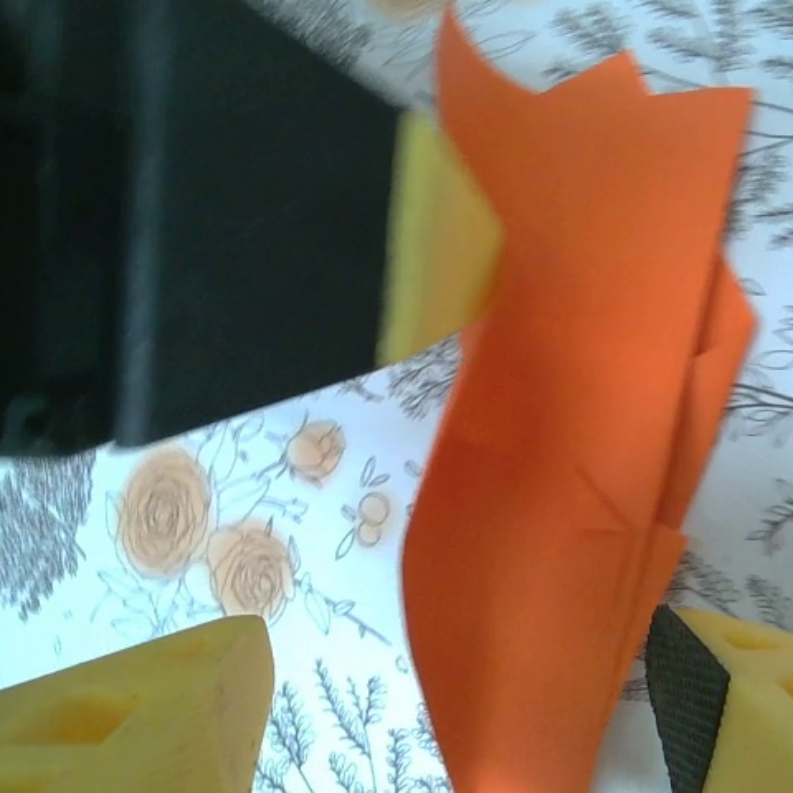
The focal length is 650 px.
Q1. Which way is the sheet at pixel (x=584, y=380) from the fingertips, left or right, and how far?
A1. 2.9cm right

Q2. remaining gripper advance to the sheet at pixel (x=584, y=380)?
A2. roughly 6.6cm

